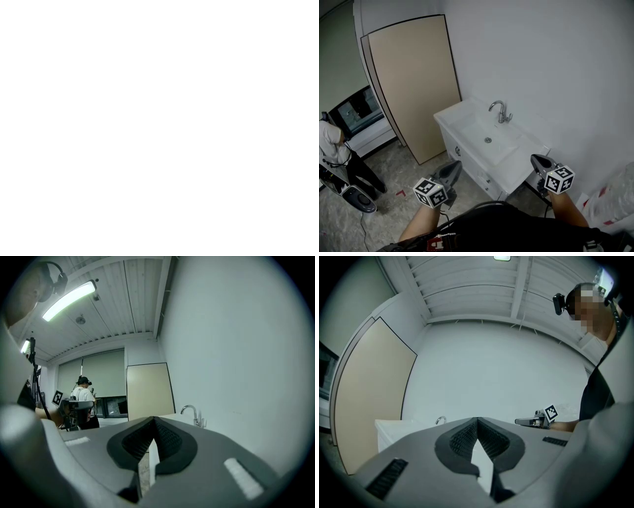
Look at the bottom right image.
is the faucet at (439, 419) more distant from the lens than the surface at (447, 350)
Answer:
no
Looking at this photo, would you say the surface at (503, 387) is nearer to the camera than the surface at (442, 355)?
Answer:
yes
Estimate how far the surface at (540, 364) lies from the faucet at (439, 419) in the physical scene. Reply in plain English.
Answer:
Around 1426 millimetres.
Tell me which of the surface at (431, 403) and the surface at (454, 333) is more distant from the lens. Reply in plain English.
Answer:
Probably the surface at (454, 333).
